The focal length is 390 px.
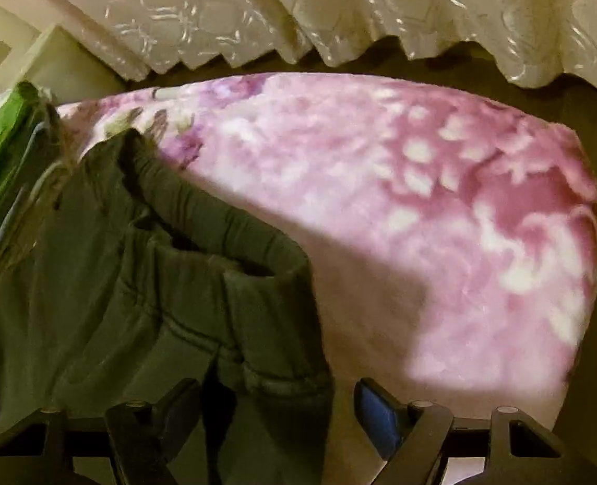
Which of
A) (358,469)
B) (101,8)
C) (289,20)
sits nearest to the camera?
(358,469)

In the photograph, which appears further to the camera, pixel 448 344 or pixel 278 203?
pixel 278 203

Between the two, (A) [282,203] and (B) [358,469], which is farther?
(A) [282,203]

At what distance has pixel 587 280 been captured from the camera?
0.142 meters

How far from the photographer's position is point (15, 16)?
1.342 m

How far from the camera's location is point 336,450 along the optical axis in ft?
0.453

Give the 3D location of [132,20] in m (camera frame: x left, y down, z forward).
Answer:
(0.591, -0.852, 1.187)

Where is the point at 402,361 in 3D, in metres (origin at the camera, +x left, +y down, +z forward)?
(-0.047, 0.052, 0.163)

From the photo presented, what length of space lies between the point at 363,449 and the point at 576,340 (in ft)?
0.348

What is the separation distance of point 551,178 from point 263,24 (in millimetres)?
1026

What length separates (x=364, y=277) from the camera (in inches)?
7.41

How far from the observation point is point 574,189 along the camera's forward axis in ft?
0.509

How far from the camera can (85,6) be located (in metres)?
1.134

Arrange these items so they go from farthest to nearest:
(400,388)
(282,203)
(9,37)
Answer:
(9,37), (282,203), (400,388)

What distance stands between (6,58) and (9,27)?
6.81 inches

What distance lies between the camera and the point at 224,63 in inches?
52.16

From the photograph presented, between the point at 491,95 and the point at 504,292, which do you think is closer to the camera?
the point at 504,292

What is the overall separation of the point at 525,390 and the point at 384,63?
40.23 inches

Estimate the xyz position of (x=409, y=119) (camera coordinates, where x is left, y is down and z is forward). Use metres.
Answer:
(-0.064, -0.072, 0.212)

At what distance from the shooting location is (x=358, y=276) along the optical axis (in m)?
0.190

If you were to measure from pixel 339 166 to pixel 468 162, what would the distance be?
7.4 centimetres

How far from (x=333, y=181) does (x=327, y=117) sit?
5.2 centimetres

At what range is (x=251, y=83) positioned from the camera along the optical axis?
31.1 cm
